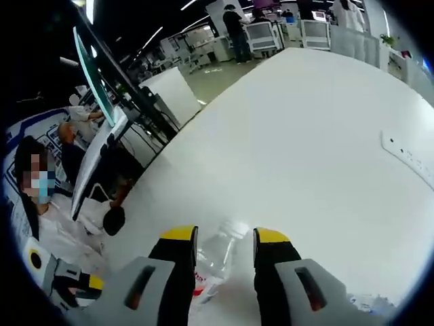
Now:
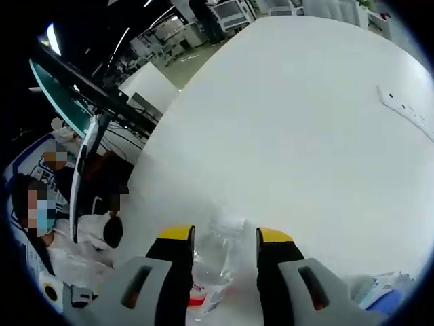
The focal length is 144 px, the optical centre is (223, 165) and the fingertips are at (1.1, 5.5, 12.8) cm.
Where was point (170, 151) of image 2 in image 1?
[188, 159]
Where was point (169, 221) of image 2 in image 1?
[175, 222]
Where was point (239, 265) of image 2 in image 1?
[235, 264]
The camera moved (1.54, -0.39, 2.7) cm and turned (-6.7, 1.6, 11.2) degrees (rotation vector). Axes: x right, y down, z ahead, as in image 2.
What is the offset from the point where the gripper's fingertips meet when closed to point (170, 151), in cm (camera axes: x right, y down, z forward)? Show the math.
In image 1: (188, 159)
Lens distortion: too large to triangulate
Depth ≈ 25.7 cm
Right of the camera ≈ -10.0 cm
Down from the camera ≈ -2.6 cm
From the fingertips = (right, down, depth) - fingertips = (-10.0, -2.6, 25.7) - (1.1, 5.5, 12.8) = (-11.1, -8.1, 12.9) cm
Between the fingers? no
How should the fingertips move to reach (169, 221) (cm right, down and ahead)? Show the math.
In image 1: (175, 222)
Lens distortion: too large to triangulate
Depth ≈ 19.9 cm
Right of the camera ≈ -8.3 cm
Down from the camera ≈ 8.7 cm
From the fingertips = (right, down, depth) - fingertips = (-8.3, 8.7, 19.9) - (1.1, 5.5, 12.8) = (-9.4, 3.2, 7.1) cm
Between the fingers? no
